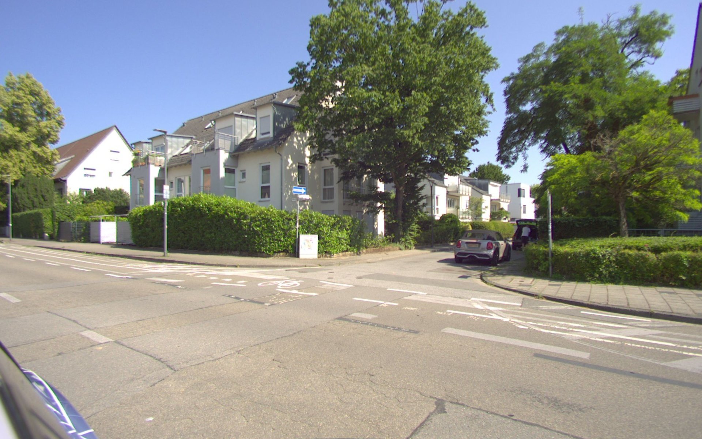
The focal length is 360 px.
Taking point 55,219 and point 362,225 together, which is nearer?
point 362,225

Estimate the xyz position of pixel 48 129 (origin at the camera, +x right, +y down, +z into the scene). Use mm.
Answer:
(-36008, -10471, 44189)

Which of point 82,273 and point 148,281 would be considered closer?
point 148,281

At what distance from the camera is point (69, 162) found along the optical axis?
5275cm

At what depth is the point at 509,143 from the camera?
26771 mm

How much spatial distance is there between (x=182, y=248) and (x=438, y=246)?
17.4 m

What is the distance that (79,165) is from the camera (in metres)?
49.2

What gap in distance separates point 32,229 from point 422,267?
132 ft

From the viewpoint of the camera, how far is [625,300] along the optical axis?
24.1 ft

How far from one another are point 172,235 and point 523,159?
23.3 m

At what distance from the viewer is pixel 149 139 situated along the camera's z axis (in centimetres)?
3226

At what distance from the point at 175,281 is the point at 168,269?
11.1 ft

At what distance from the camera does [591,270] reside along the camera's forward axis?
9.54 m

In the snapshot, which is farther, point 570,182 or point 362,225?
point 362,225

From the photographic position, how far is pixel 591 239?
12.8m

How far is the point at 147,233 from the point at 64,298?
15.6 metres

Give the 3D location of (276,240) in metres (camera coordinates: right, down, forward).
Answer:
(-3.04, 0.97, 16.08)

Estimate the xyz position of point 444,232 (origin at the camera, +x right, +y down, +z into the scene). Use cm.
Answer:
(761, 108, 2811)

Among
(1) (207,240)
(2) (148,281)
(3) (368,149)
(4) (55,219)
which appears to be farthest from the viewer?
(4) (55,219)

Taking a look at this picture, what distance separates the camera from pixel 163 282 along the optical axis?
988 cm

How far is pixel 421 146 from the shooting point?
16208 mm

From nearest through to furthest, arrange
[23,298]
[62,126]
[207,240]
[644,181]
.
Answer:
[23,298] < [644,181] < [207,240] < [62,126]

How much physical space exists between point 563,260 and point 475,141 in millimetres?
12022
